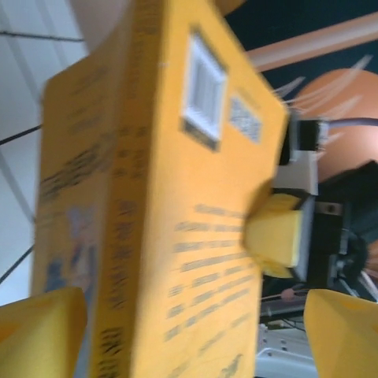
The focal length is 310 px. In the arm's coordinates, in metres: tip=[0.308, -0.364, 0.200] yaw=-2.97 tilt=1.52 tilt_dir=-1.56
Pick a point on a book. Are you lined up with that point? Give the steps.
Book: pixel (177, 197)
Spot straight below the gripper: (147, 312)
Offset right in the image ~ -0.018 m (as if seen from straight overhead; perspective puts the point's pixel right of the landing spot)
Offset up in the image ~ 0.031 m
Image right, in the arm's axes = (cos(yaw), sin(yaw)) = (cos(-2.97), sin(-2.97)) = (-0.985, -0.171)
Image up, in the arm's axes = (-sin(yaw), cos(yaw)) = (0.171, -0.985)
Move = offset right * image right + offset up * image up = -0.018 * (-0.985, -0.171) + 0.031 * (0.171, -0.985) = (0.023, -0.027) m
New position = tip + move = (0.308, -0.364) + (0.023, -0.027) = (0.331, -0.391) m
Length of the move = sqrt(0.023**2 + (-0.027)**2) = 0.035 m
Lined up (within 0.02 m)? 0.035 >= 0.02, so no
